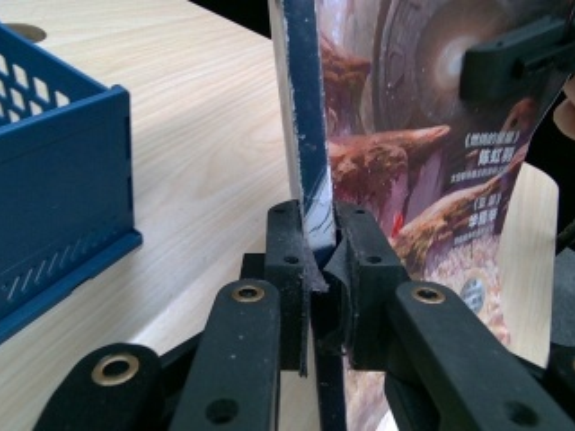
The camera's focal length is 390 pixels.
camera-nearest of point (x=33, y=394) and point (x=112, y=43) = point (x=33, y=394)
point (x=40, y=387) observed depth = 163 millimetres
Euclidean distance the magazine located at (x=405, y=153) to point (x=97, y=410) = 147 millimetres
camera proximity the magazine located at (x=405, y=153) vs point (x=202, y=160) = the magazine located at (x=405, y=153)
